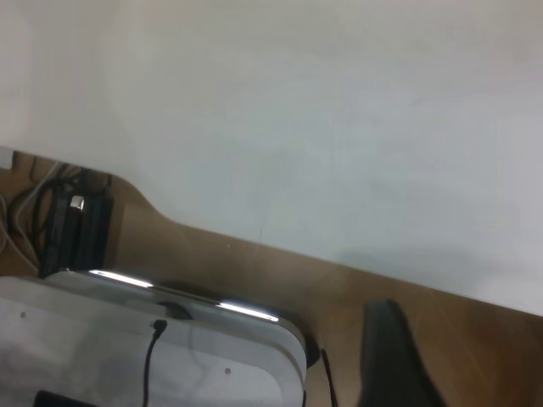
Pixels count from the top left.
Distance of the spot at pixel (342, 219) from the lens, in mm?
386 mm

How far apart are the spot at pixel (47, 394) and the spot at pixel (71, 160) in real space, point to point, in mm?
447 mm

Work out how far the spot at pixel (445, 379) is from the camera's viewpoint. Use mm.
1168 mm

Say which is more distant from the camera: the spot at pixel (449, 52) or the spot at pixel (47, 394).
the spot at pixel (47, 394)

How far is the spot at pixel (38, 54) from where the picture was taken, in mm?
420 mm

How much is the distance from the spot at pixel (449, 52) to the spot at pixel (445, 379), in mm?
966 mm

In this picture, how far from the camera is the spot at pixel (71, 160), in mm?
412 mm

the depth at the spot at pixel (214, 125), in mm?
402 mm

